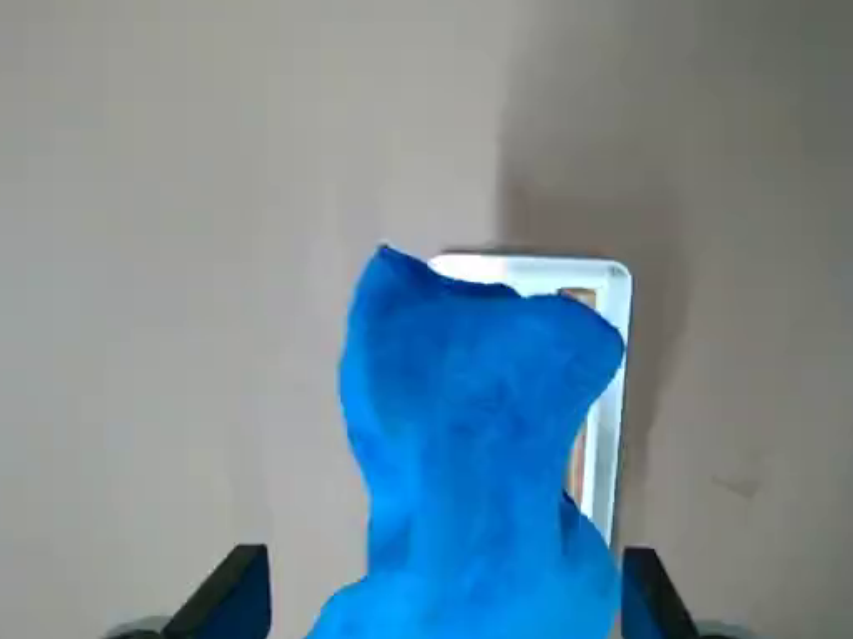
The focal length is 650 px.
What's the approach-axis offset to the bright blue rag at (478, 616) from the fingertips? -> Close to 0.050 metres.
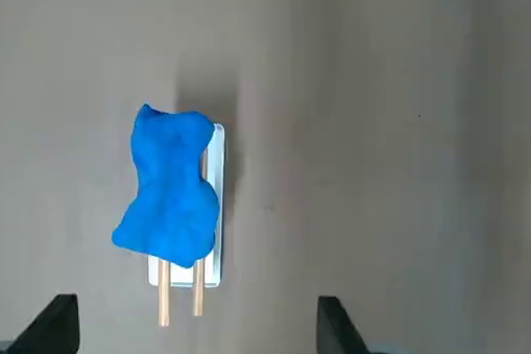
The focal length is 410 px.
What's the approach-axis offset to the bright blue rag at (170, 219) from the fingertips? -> Close to 0.263 metres.
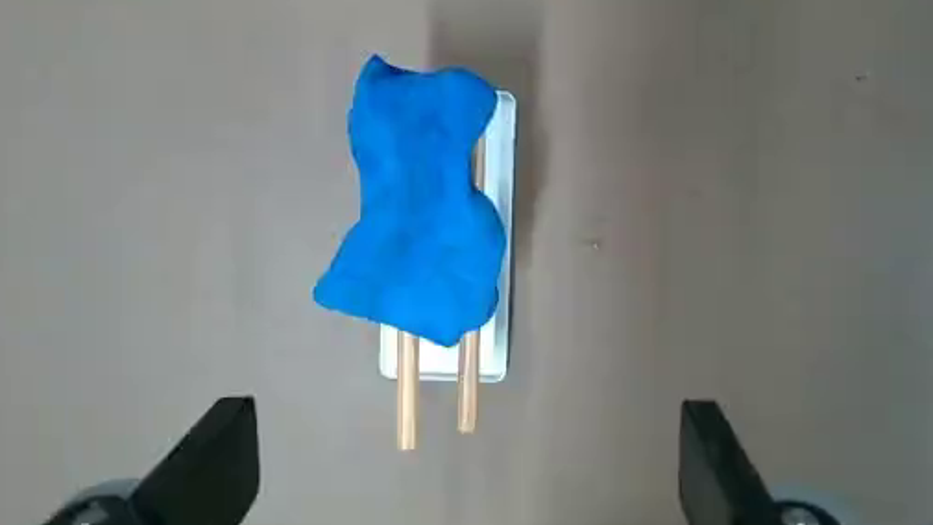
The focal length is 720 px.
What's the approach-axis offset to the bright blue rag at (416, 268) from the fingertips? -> Close to 0.261 metres.
